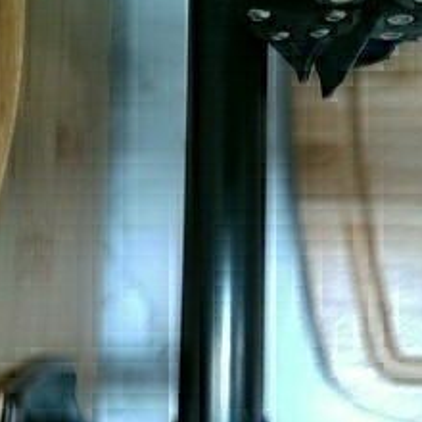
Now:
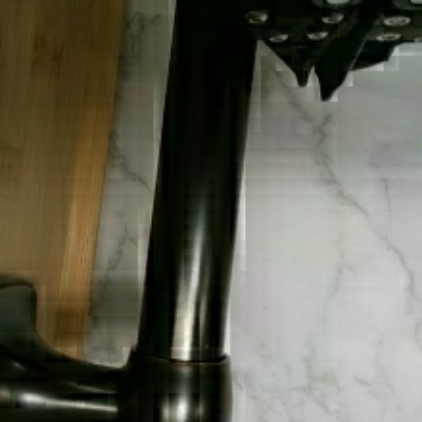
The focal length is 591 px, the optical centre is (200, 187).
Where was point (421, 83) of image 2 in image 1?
[149, 128]
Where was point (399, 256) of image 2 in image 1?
[137, 290]
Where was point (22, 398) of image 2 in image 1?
out of view
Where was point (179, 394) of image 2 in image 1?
out of view
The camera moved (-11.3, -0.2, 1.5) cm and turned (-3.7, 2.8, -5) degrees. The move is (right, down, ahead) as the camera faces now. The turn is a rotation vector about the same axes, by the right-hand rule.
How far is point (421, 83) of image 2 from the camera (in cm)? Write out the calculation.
In image 1: (149, 128)
Lens distortion: small
Without the rotation = (149, 128) rotated by (3.7, -2.8, 5) degrees = (126, 83)
Parallax in x = 126 − 421 = -295 px
Pixels from centre = 126 − 200 = -74 px
Depth = (focal length × move right − pixels from centre × move ahead) ÷ parallax = (591 × (-11.3) − (-74) × 1.5) ÷ (-295) = (-6678.3 − (-111)) ÷ (-295) = -6567.3 ÷ (-295) = 22.3 cm
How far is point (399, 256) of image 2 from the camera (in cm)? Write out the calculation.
In image 1: (137, 290)
Lens distortion: small
Without the rotation = (137, 290) rotated by (3.7, -2.8, 5) degrees = (101, 245)
Parallax in x = 101 − 399 = -298 px
Pixels from centre = 101 − 200 = -99 px
Depth = (focal length × move right − pixels from centre × move ahead) ÷ parallax = (591 × (-11.3) − (-99) × 1.5) ÷ (-298) = (-6678.3 − (-148.5)) ÷ (-298) = -6529.8 ÷ (-298) = 21.9 cm
